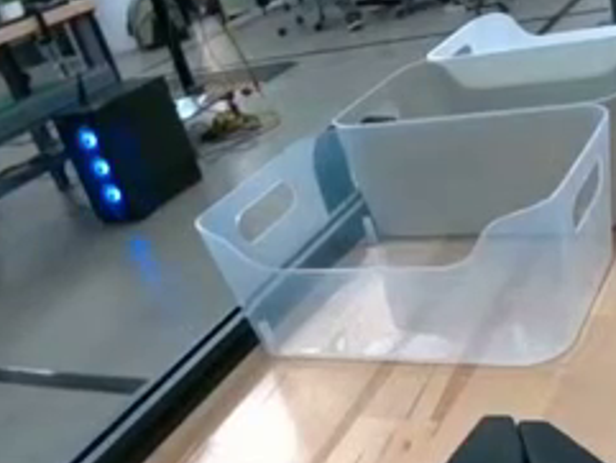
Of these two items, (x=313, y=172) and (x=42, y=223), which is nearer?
(x=313, y=172)

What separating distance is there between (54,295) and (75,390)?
74.2 cm

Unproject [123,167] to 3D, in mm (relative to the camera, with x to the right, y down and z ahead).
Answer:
(-671, -230, 3323)

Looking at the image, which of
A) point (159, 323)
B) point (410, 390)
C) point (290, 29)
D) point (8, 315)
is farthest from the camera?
point (290, 29)

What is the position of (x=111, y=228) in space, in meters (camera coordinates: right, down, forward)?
(-0.763, 0.000, 3.503)

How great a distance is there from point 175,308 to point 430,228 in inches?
85.90

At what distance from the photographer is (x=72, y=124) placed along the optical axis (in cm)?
326.5

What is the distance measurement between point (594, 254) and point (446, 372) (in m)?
0.093

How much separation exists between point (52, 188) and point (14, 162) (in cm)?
20.9

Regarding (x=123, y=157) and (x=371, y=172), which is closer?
(x=371, y=172)

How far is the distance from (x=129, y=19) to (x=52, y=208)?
36.31 inches

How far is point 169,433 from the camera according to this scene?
0.423m

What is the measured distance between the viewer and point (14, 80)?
11.237 ft

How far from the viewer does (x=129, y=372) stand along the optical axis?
2.356 m

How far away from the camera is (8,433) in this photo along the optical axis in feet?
7.485

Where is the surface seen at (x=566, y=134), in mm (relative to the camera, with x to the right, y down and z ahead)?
(139, -53, 436)

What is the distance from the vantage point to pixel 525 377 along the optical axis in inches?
14.20

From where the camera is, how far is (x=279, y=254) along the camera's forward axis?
502 millimetres

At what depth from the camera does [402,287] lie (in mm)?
388

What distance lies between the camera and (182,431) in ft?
1.375

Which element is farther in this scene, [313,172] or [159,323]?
[159,323]

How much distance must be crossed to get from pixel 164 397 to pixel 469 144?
217 mm

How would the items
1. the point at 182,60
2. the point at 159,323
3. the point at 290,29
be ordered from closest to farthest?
the point at 159,323 < the point at 182,60 < the point at 290,29
